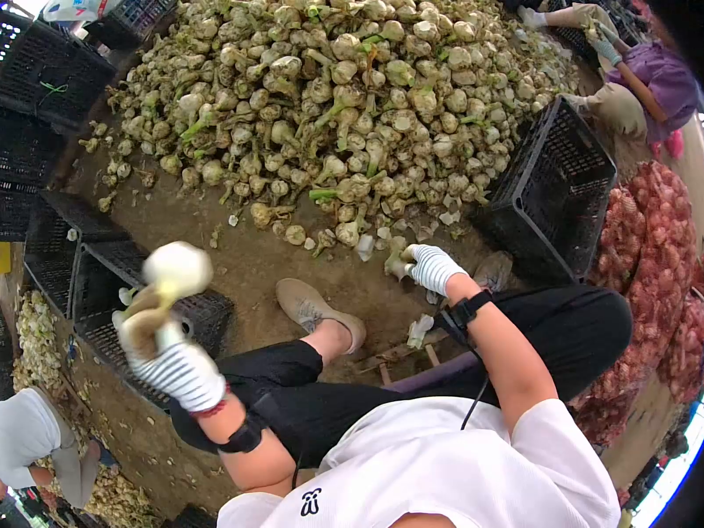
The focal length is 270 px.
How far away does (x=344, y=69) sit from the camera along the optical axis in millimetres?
424

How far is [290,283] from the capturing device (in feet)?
2.135

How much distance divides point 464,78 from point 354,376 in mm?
806

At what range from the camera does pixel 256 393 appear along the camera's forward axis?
286 millimetres

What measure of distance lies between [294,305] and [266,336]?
0.141 m

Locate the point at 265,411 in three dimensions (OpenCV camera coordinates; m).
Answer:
(-0.105, 0.187, 0.292)

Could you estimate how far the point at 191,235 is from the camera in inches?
26.81

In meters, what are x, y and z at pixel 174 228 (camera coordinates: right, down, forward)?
(-0.533, -0.109, 0.686)

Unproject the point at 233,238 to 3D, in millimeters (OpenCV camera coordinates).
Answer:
(-317, -70, 674)

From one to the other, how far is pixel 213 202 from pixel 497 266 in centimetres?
78.3

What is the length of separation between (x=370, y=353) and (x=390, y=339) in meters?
0.067

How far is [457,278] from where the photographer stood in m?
0.399

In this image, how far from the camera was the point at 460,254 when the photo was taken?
70.1 centimetres

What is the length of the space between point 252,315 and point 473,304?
21.86 inches

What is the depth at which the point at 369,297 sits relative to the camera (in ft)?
2.279

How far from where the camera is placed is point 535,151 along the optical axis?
45.8 centimetres

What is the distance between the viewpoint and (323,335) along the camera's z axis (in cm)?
56.8

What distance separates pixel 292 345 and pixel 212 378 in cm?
25.7
